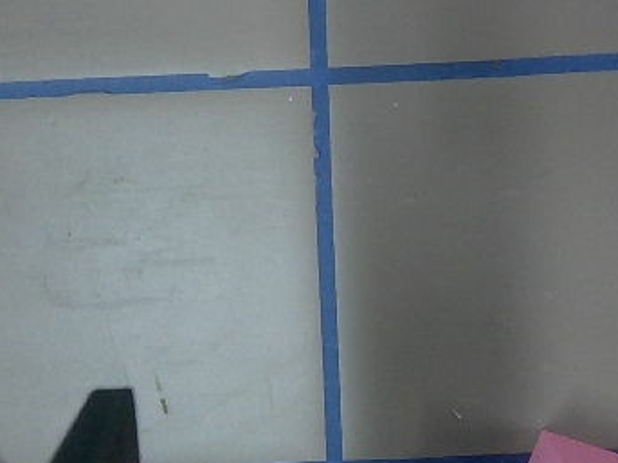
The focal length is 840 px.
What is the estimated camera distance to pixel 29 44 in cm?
47.6

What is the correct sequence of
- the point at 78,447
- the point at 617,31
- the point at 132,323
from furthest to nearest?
the point at 132,323
the point at 617,31
the point at 78,447

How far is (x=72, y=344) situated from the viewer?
507 mm

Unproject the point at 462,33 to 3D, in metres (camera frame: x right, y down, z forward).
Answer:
(0.086, -0.112, 0.469)

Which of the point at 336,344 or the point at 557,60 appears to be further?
the point at 336,344

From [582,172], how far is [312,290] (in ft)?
0.562

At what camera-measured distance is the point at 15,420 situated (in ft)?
1.695

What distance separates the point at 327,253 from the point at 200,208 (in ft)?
0.256

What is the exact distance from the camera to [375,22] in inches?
18.48

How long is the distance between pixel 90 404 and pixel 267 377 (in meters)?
0.375

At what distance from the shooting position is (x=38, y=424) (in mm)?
517

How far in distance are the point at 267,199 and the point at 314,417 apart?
0.135 m

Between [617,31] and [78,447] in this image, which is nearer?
[78,447]

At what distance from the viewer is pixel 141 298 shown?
50.1 cm

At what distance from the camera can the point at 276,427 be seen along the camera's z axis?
1.685 feet

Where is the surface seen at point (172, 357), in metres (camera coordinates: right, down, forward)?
(-0.081, 0.075, 0.507)

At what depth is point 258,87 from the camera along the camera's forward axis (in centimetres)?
47.8

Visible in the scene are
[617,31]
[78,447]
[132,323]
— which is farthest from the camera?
[132,323]

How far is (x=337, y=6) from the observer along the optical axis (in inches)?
18.44

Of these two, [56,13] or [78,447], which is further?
[56,13]

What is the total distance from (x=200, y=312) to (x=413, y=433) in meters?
0.147

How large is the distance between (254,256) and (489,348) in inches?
5.87

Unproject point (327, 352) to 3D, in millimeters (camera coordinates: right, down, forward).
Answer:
(11, 72, 504)
